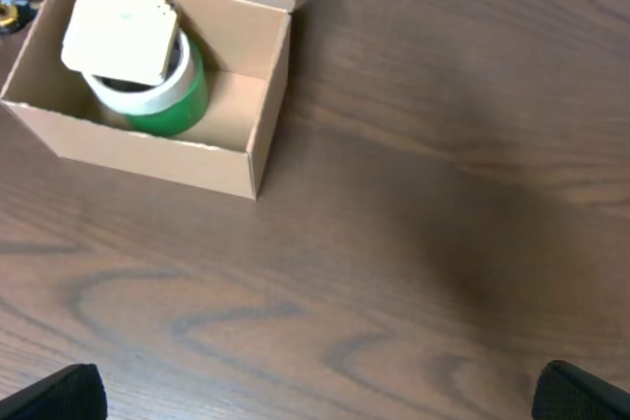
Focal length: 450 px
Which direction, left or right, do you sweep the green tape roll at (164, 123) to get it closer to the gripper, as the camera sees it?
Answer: right
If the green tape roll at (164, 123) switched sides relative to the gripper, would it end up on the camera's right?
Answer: yes
